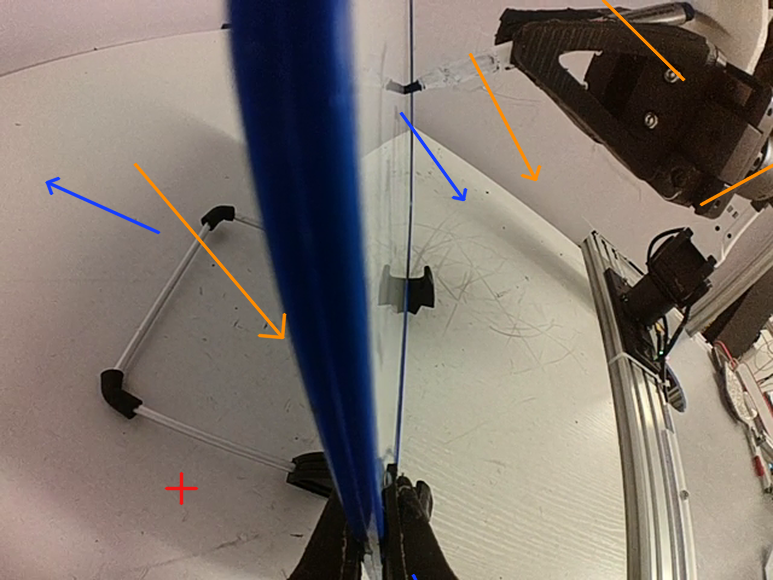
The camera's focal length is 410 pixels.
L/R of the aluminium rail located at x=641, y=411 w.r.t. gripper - Right
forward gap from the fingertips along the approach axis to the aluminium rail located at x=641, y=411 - 8.6 inches
